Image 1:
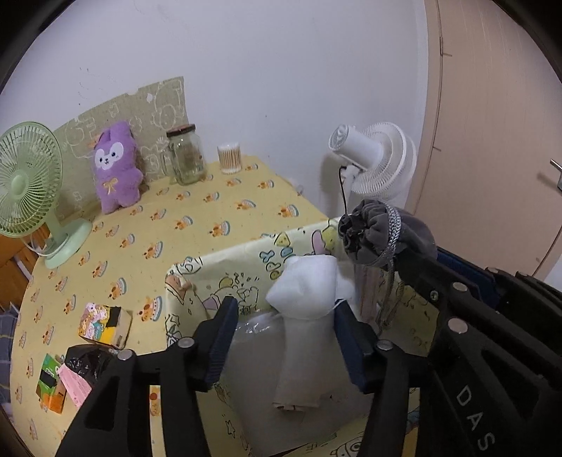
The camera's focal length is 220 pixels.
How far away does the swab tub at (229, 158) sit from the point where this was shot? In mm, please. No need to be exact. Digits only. 488
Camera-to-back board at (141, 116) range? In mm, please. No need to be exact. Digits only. 400
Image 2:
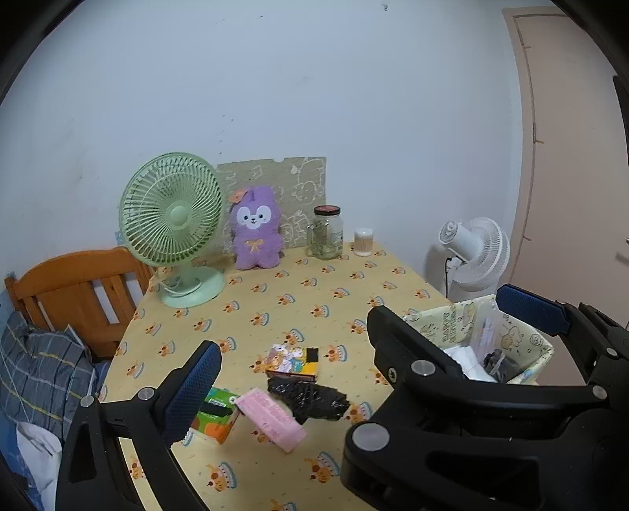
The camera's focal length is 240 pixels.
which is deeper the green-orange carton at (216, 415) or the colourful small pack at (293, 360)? colourful small pack
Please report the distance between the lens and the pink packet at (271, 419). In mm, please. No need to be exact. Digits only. 251
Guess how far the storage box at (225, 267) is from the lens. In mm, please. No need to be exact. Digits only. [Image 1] 154
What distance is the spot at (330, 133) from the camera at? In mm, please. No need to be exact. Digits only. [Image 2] 624
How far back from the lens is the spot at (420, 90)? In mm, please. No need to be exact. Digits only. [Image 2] 603
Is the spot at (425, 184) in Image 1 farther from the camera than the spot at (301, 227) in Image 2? Yes.
